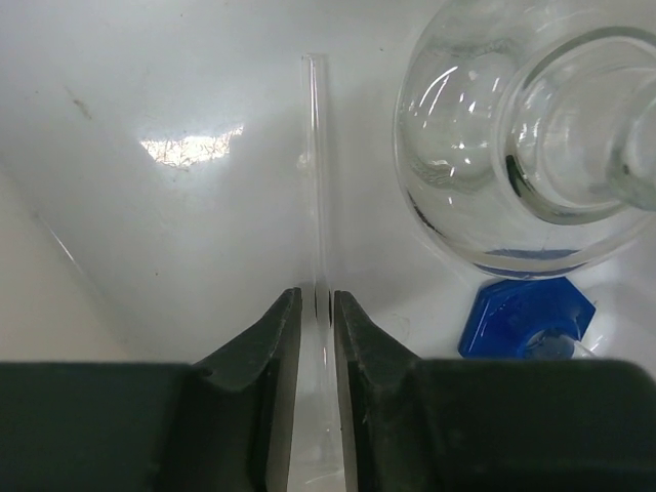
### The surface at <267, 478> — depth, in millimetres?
75

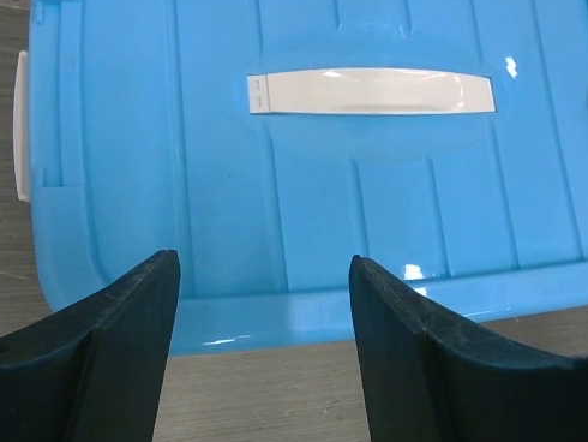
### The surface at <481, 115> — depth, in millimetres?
264

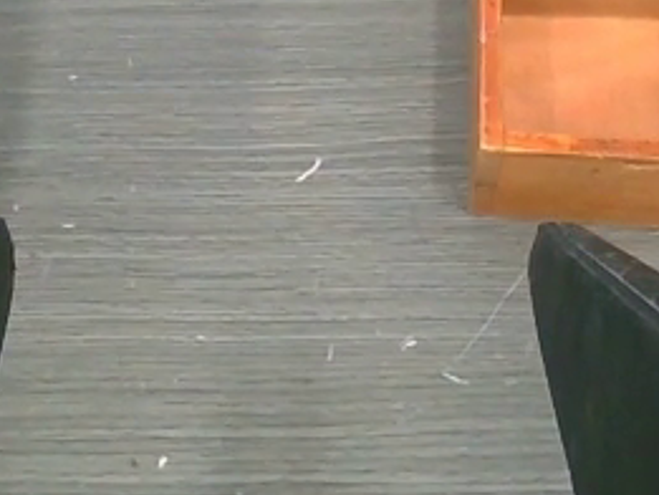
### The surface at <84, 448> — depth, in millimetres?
320

